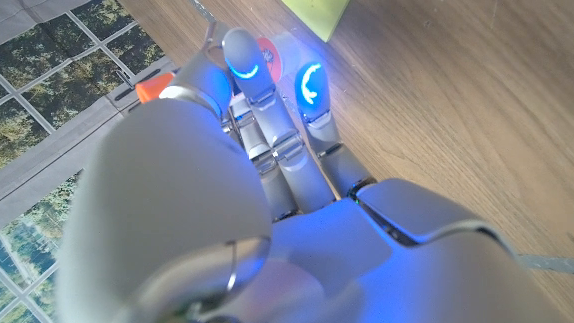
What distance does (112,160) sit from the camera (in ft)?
0.164

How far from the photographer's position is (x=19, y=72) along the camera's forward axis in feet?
1.604

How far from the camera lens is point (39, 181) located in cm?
44.5

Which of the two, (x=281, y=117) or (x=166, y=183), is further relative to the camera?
(x=281, y=117)

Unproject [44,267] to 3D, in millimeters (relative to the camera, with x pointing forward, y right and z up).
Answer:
(409, -453, -182)

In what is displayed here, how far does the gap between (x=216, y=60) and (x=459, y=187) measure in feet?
0.817

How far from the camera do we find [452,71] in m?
0.168

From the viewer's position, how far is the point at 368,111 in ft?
0.806

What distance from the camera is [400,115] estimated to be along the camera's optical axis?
0.222 metres

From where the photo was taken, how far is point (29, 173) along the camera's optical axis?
44.4cm

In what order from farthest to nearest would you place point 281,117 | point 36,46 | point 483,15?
point 36,46 > point 483,15 > point 281,117

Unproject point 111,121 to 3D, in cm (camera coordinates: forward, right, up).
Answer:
(50.9, -40.8, 8.5)

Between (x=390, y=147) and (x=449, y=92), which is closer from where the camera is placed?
(x=449, y=92)

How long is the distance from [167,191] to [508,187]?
10.24 inches

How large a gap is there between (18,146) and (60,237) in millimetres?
203

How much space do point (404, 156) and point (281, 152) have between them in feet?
0.625

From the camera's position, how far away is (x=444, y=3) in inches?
5.81

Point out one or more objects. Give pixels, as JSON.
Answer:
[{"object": "glue stick", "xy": [152, 87]}]
